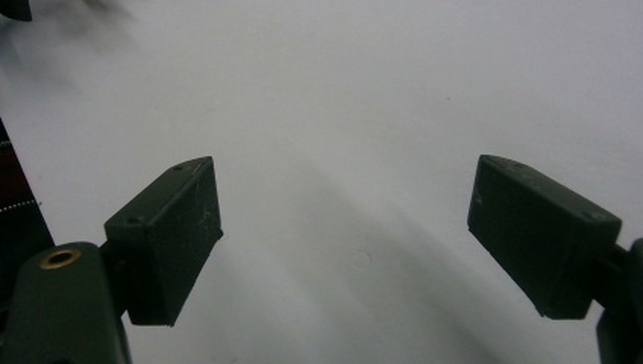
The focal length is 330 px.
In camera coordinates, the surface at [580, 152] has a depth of 0.13 m.
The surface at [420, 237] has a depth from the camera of 0.13 m.
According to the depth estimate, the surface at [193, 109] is 0.19 m from the camera.
